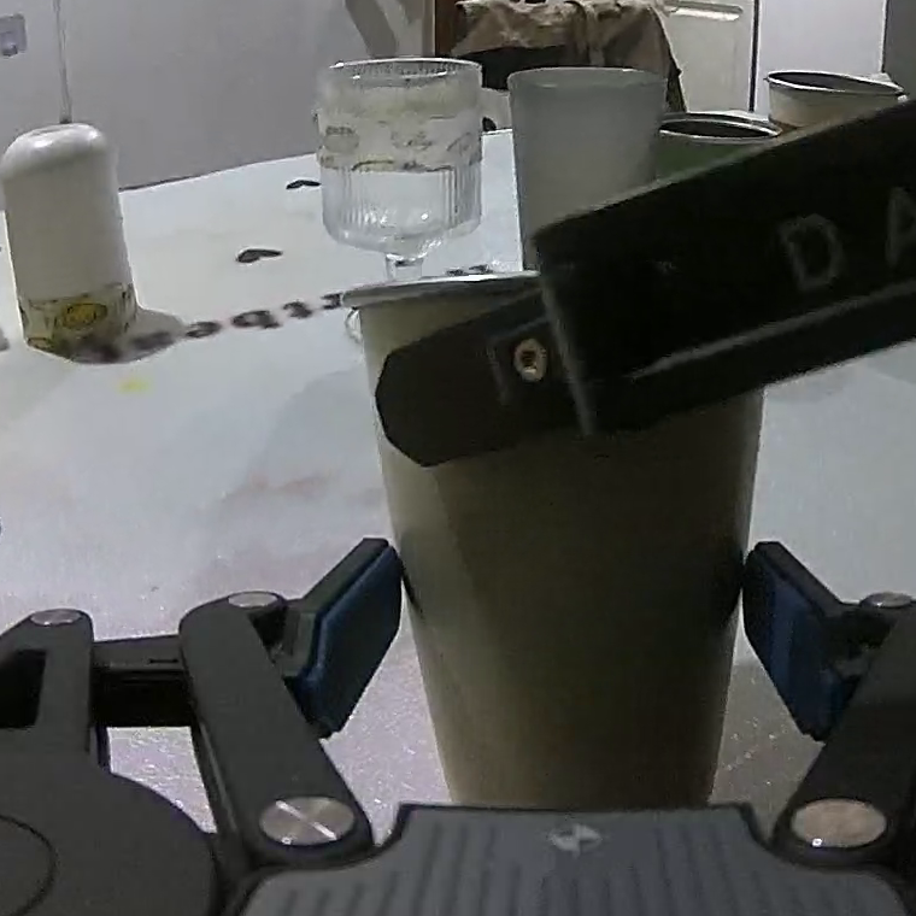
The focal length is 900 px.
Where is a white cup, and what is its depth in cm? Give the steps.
Pixel: (585, 125)
Opposite edges: (516, 168), (653, 157)
Size in pixels = √((653 - 516)² + (168 - 157)²) = 137 px
Actual size ≈ 6.4 cm
Depth = focal length · actual size / size in pixels = 900 · 6.4 / 137 = 42.0 cm
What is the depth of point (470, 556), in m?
0.122
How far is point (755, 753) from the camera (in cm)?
19.2
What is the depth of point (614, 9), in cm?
148.1
